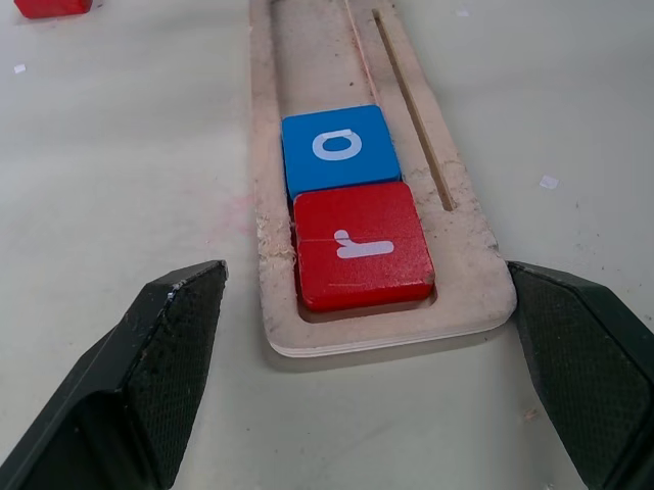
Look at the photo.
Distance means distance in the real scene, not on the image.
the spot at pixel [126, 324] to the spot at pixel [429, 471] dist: 2.7 in.
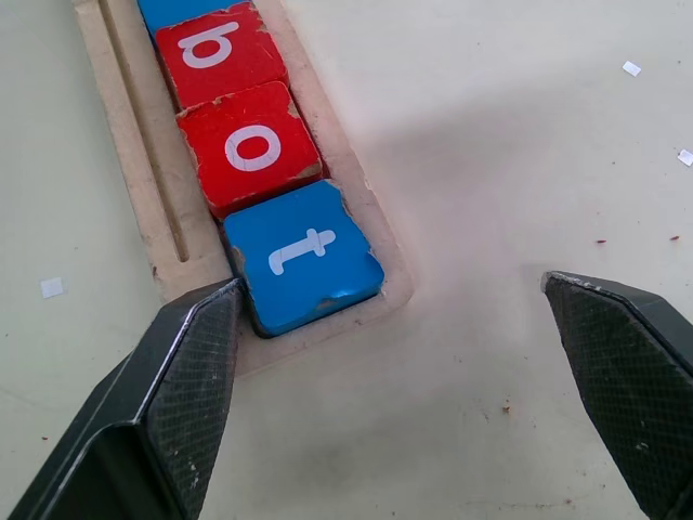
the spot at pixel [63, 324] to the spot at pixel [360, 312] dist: 3.0 in.
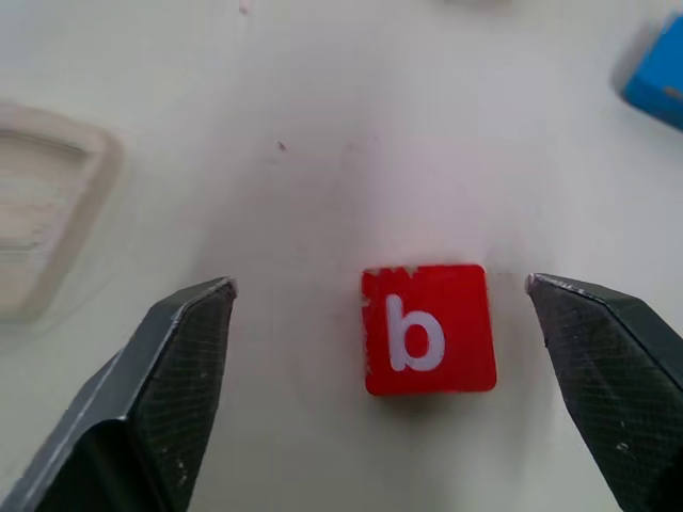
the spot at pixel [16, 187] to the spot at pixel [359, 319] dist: 3.8 in.
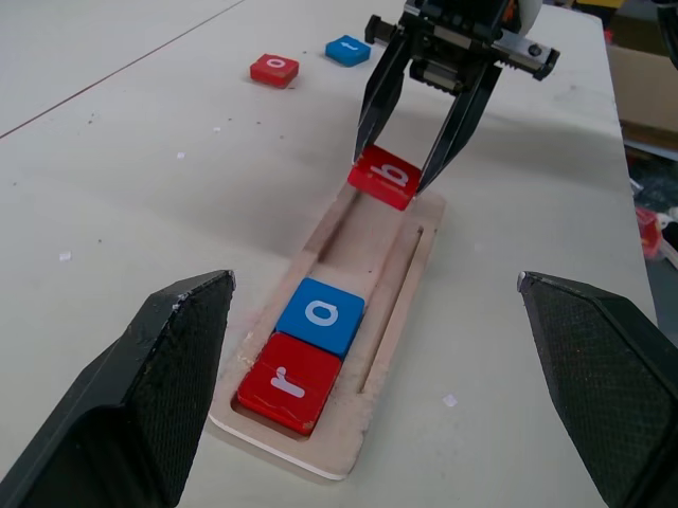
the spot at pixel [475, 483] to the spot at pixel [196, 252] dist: 5.9 in.
